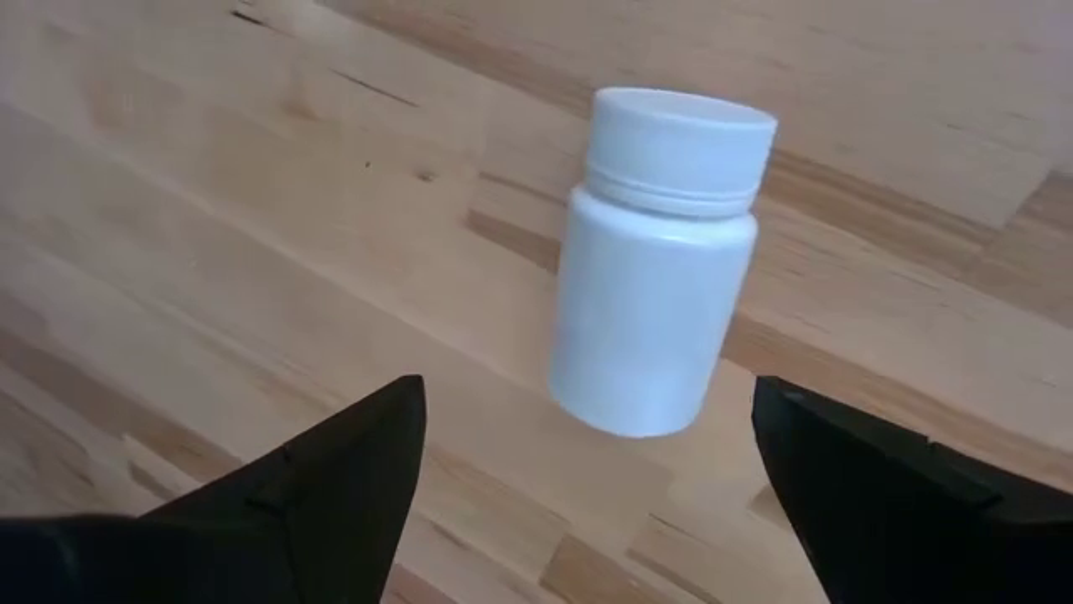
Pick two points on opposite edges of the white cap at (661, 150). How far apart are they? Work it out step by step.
Physical span ≈ 3.2 cm
Endpoints: (591, 140), (764, 165)
Apparent span = √((764 − 591)² + (165 − 140)²) = 175 px
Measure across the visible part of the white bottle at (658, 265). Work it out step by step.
Physical span ≈ 3.7 cm
Endpoints: (564, 248), (742, 280)
Apparent span = √((742 − 564)² + (280 − 248)²) = 181 px
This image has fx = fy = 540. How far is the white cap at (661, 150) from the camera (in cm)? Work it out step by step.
Depth = focal length × physical span ÷ apparent span = 540 × 3.2 ÷ 175 = 9.9 cm
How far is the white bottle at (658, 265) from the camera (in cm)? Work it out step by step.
Depth = focal length × physical span ÷ apparent span = 540 × 3.7 ÷ 181 = 11.0 cm
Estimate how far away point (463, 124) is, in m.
0.149
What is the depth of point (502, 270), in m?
0.164
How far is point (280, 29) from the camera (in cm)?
16.0
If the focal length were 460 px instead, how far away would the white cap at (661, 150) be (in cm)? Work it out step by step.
Depth = focal length × physical span ÷ apparent span = 460 × 3.2 ÷ 175 = 8.4 cm
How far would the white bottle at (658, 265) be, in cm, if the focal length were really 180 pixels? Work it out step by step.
Depth = focal length × physical span ÷ apparent span = 180 × 3.7 ÷ 181 = 3.7 cm
